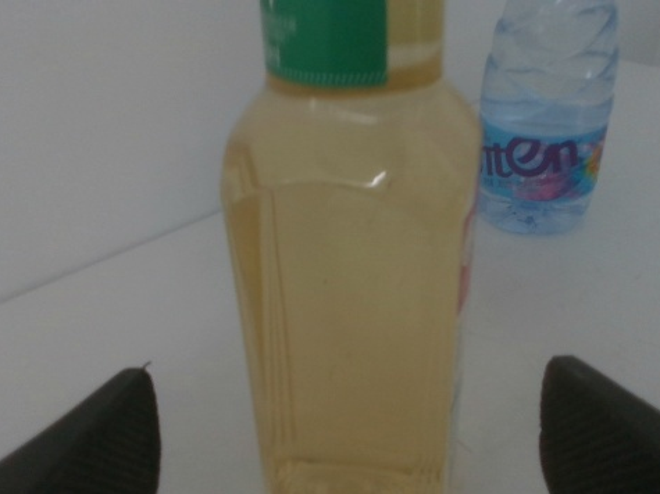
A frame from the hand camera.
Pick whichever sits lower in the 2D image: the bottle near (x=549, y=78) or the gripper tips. In the 2D image, the gripper tips appear lower than the bottle near (x=549, y=78).
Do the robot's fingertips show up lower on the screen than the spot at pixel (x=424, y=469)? No.
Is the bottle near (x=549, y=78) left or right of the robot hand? Looks like right.
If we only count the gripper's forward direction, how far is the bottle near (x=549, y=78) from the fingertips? About 8.0 inches.
